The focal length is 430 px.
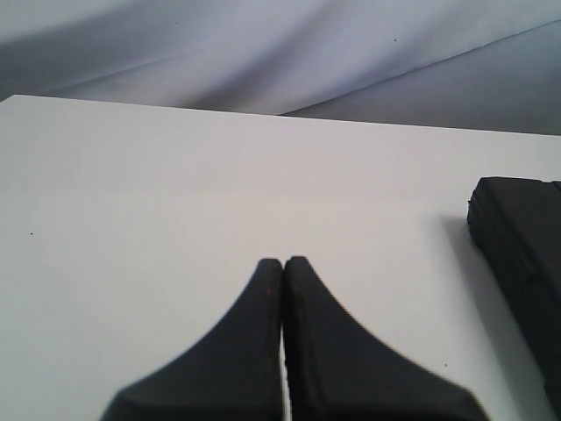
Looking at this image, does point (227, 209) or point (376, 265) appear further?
point (227, 209)

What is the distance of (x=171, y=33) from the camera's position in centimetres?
89.0

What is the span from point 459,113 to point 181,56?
60.8cm

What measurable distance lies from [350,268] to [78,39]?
0.786 m

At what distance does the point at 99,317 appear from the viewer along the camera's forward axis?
1.136ft

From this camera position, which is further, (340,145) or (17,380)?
(340,145)

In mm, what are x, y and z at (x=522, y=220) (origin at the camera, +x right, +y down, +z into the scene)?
(208, 25, 371)

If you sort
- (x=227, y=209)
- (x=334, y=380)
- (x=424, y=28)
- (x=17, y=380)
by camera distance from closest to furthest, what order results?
(x=334, y=380) < (x=17, y=380) < (x=227, y=209) < (x=424, y=28)

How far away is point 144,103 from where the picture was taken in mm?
977

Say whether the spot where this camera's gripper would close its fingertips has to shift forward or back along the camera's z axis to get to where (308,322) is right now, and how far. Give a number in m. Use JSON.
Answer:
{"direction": "back", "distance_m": 0.038}

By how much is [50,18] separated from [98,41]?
3.77 inches

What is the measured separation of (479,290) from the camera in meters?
0.384

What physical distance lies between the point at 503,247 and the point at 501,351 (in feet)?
0.283

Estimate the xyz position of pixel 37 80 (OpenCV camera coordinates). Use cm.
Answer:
(-52.6, -24.1, 94.8)

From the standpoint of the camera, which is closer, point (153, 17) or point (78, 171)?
point (78, 171)

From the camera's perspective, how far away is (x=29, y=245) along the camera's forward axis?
41.7cm

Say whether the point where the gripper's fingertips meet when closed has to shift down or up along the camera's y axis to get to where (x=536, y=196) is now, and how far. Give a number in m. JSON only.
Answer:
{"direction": "up", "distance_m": 0.026}

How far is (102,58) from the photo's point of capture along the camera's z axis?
920mm

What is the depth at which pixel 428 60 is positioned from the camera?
884 millimetres

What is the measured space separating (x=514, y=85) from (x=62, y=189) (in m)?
0.863

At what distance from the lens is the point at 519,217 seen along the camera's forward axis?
0.375 m

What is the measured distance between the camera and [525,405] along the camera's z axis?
295 mm

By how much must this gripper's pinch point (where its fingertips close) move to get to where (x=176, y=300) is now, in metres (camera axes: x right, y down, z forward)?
(-0.088, 0.060, 0.243)

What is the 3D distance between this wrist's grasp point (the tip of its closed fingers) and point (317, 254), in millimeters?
301

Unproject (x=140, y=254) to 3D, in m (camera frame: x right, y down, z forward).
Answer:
(-0.131, 0.060, 0.410)

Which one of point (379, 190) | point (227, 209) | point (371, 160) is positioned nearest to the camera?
point (227, 209)

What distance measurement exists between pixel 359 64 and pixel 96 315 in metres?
0.730
